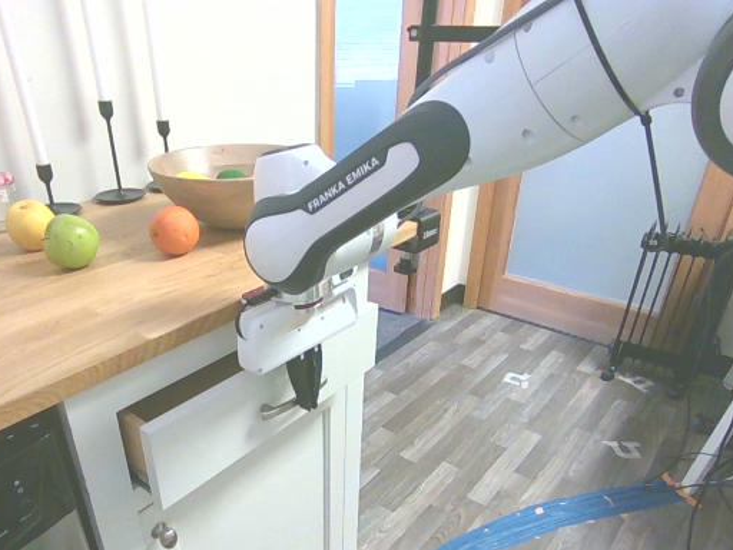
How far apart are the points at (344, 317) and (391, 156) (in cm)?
34.9
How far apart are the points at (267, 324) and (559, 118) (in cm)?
38.0
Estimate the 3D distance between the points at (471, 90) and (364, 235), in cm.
18.7
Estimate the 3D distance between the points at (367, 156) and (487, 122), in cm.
9.4
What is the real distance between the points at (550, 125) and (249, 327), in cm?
37.8
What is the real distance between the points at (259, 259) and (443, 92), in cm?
22.1
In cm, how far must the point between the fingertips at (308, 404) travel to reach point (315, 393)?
2.3
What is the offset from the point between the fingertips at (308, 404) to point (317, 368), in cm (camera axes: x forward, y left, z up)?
-2.3, -1.2, 5.2
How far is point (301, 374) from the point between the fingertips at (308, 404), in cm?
6.4
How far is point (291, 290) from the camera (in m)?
0.559
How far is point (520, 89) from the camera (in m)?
0.397
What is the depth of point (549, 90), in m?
0.394
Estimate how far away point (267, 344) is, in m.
0.681
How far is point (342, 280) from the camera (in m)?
0.726
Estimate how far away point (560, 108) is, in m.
0.397
